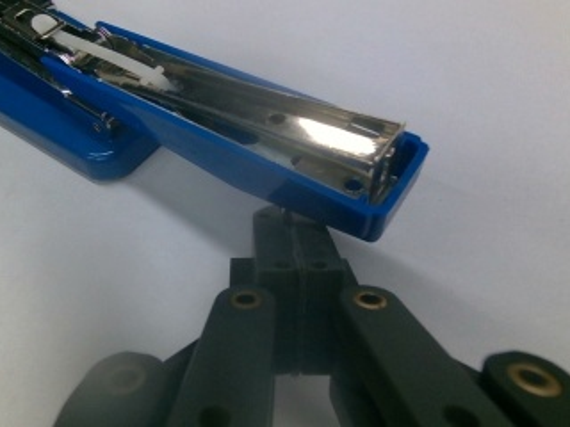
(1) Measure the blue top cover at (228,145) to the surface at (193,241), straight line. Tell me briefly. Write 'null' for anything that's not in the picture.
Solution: ~4 cm
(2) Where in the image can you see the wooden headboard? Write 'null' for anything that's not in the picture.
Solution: null
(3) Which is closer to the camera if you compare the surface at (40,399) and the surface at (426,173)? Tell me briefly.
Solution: The surface at (40,399) is in front.
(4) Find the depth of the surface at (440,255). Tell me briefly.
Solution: I'd say 12 cm.
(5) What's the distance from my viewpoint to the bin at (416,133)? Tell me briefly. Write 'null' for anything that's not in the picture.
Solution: null
